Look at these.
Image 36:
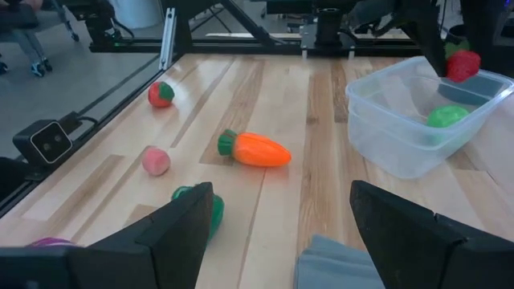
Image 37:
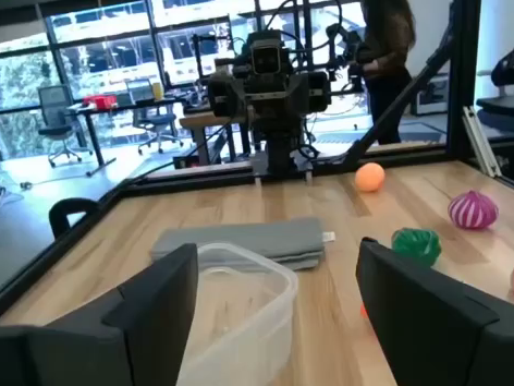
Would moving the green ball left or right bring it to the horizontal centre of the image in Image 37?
Left.

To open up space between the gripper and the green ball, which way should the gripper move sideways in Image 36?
Left.

